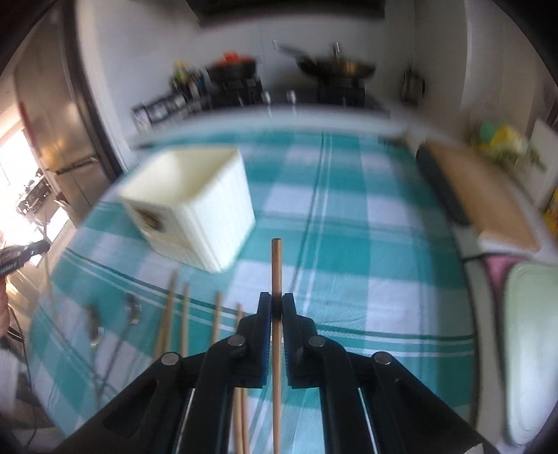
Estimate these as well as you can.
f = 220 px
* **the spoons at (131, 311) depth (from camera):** 24 centimeters
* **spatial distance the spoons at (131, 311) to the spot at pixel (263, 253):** 21 centimeters
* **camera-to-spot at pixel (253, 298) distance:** 26 centimeters
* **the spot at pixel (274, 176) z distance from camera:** 43 centimeters
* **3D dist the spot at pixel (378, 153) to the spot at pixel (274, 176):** 28 centimeters
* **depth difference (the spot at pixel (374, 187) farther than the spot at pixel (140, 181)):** 11 centimeters
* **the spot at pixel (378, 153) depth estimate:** 47 centimeters
